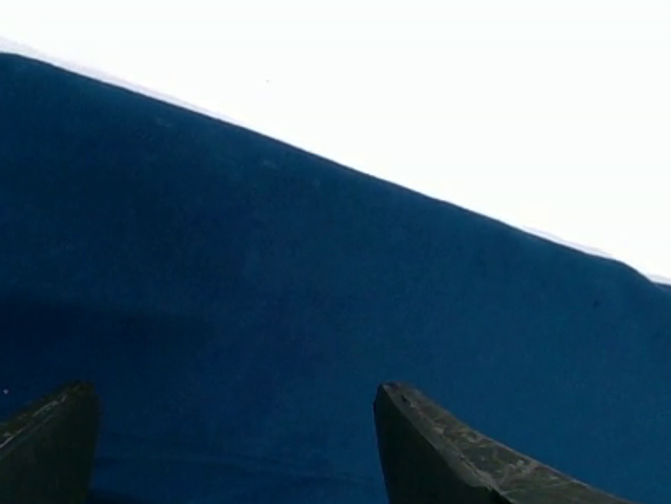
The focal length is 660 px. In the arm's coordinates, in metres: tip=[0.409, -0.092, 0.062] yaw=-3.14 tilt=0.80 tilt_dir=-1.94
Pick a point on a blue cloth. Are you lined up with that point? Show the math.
Blue cloth: pixel (30, 226)
Going straight down, the gripper lands at: (187, 357)
Error right in the image ≈ -0.041 m
Error up in the image ≈ 0.038 m
Image right, in the arm's axes = (cos(yaw), sin(yaw)) = (cos(-3.14), sin(-3.14)) = (-1.000, -0.002)
Image up, in the arm's axes = (-sin(yaw), cos(yaw)) = (0.002, -1.000)
Move = error right * image right + error up * image up = -0.041 * (-1.000, -0.002) + 0.038 * (0.002, -1.000) = (0.041, -0.038) m
Target = tip + move = (0.409, -0.092) + (0.041, -0.038) = (0.450, -0.130) m
Distance to move = sqrt(0.041^2 + (-0.038)^2) = 0.056 m
Lined up (within 0.02 m)? 0.056 >= 0.02, so no
